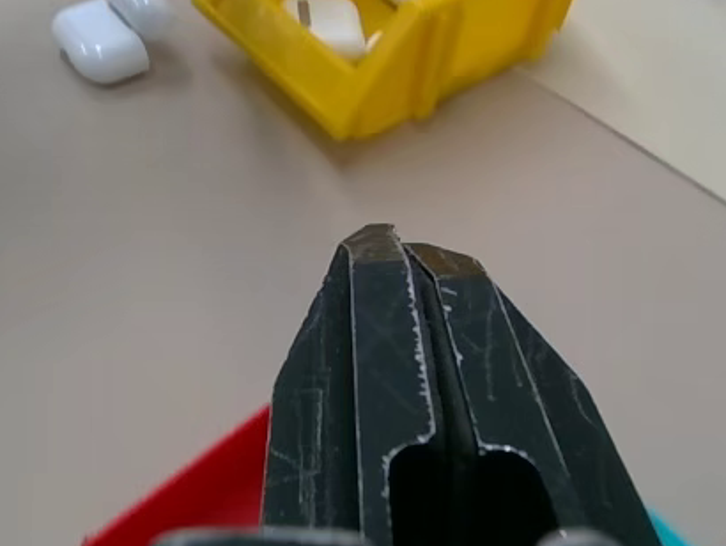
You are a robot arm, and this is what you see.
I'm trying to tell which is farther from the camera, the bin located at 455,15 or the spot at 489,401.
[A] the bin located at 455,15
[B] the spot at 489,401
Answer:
A
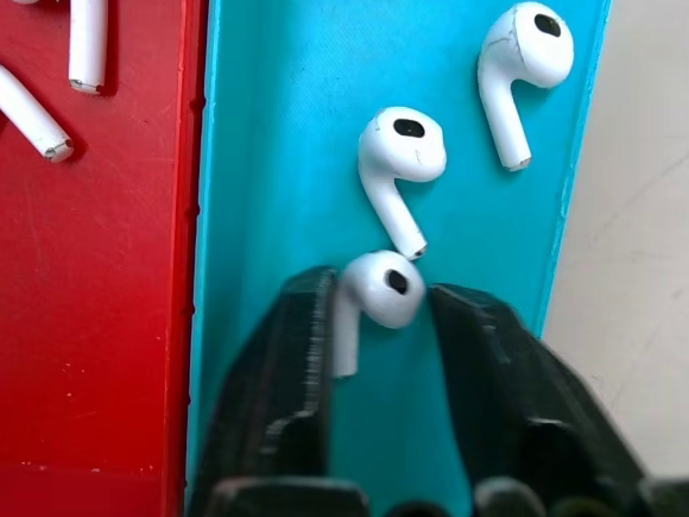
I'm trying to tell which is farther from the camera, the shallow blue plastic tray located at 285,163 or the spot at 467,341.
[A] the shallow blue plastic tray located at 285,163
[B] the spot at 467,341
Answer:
A
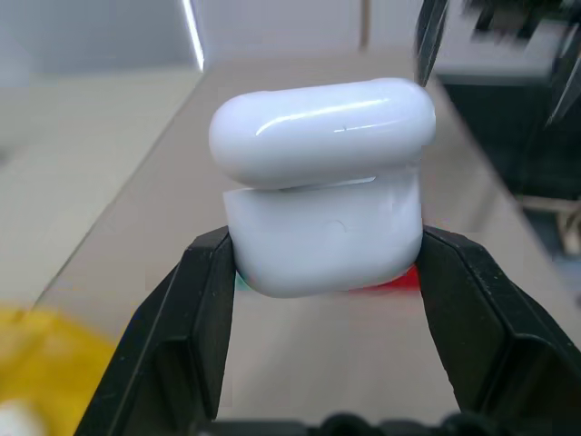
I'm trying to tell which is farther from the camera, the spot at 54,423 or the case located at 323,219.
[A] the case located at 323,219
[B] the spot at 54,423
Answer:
B
